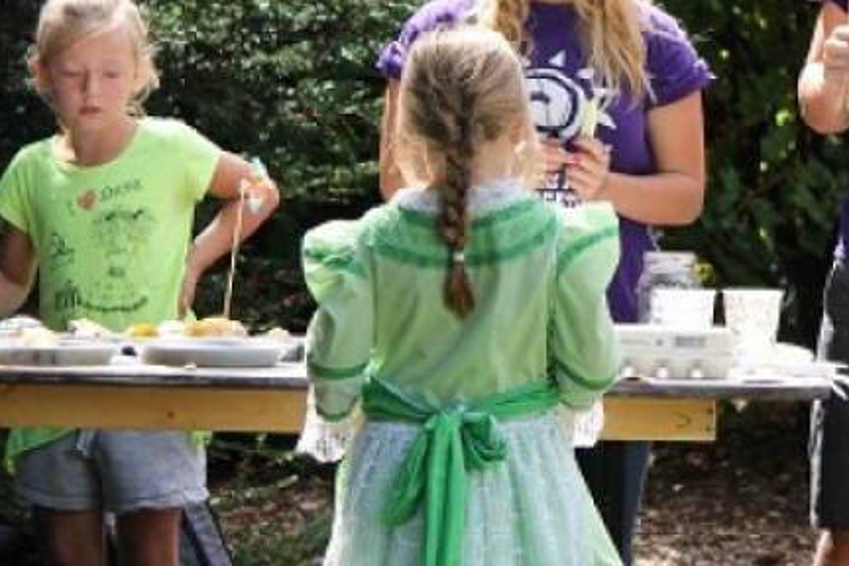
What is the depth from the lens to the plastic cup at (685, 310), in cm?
578.4
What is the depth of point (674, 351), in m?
5.595
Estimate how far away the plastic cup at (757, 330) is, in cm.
609.3
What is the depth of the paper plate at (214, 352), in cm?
563.4
